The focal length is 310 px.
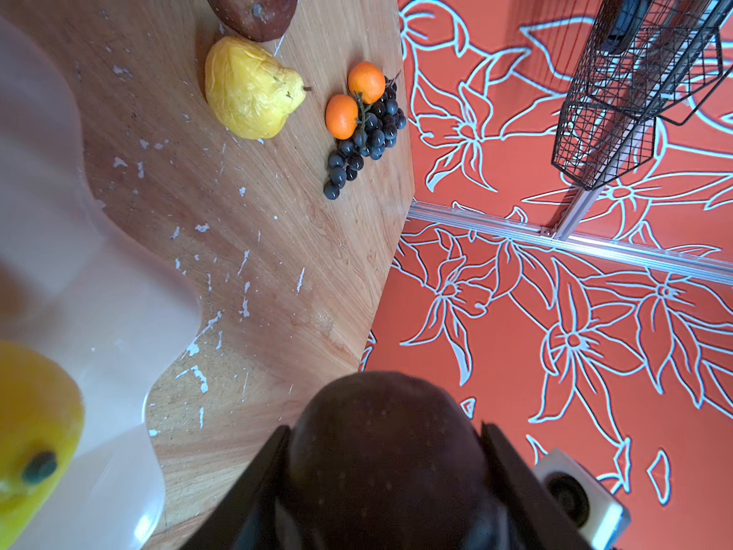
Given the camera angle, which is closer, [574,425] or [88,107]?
[88,107]

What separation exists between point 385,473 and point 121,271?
0.428ft

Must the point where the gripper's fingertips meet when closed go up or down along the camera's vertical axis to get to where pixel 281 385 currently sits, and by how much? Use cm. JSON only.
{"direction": "down", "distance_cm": 7.7}

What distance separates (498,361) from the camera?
0.710 meters

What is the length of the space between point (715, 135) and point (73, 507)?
0.790 meters

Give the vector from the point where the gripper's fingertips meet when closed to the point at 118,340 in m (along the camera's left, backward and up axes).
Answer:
(0.114, -0.048, 0.021)

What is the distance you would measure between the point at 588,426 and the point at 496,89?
0.652 m

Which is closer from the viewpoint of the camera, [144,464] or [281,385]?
[144,464]

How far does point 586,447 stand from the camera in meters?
0.612

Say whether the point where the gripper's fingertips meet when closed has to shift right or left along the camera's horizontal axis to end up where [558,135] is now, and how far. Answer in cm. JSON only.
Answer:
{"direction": "right", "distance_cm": 27.3}

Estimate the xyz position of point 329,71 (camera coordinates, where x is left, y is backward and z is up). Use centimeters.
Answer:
(3.8, -32.8, 20.6)

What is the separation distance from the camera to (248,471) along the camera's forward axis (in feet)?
0.237

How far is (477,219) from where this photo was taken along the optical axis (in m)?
0.831

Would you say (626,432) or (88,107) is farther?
(626,432)

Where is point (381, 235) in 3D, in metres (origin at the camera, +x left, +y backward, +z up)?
(-0.035, -0.640, 0.078)

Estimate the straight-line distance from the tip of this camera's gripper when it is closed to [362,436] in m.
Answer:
0.031

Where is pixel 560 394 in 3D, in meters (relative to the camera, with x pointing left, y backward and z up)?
(-0.426, -0.657, -0.243)

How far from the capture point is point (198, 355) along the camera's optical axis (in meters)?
0.253

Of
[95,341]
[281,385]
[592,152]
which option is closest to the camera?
[95,341]

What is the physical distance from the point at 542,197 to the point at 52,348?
804 millimetres

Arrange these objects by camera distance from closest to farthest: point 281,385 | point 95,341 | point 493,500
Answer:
1. point 493,500
2. point 95,341
3. point 281,385

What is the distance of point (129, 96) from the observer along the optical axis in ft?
0.547

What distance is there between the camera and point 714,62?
36.1cm

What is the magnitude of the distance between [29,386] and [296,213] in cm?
25.8

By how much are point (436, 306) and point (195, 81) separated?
2.261 ft

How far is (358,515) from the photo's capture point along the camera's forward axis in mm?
61

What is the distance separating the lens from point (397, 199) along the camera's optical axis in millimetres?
690
